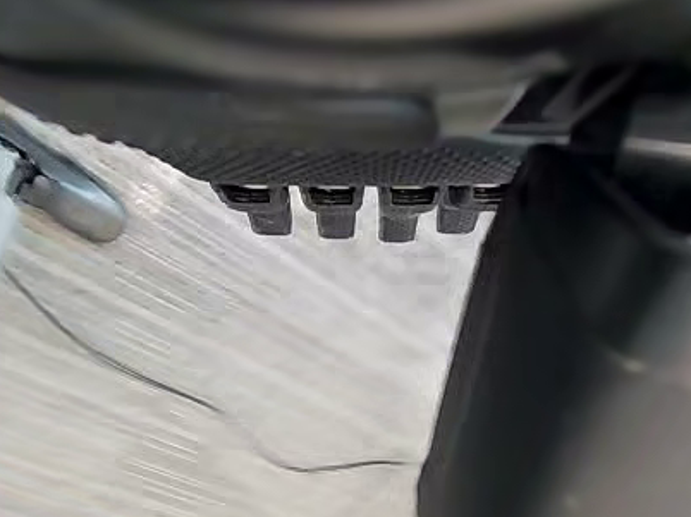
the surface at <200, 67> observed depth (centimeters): 4.8
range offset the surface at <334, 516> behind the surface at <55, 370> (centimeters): 20.8
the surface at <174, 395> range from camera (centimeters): 73.0
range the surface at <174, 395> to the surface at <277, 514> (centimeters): 30.7
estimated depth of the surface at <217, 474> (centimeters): 80.0
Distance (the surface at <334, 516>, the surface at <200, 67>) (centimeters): 96.8
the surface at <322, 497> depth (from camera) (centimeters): 86.3
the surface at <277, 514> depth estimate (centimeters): 85.7
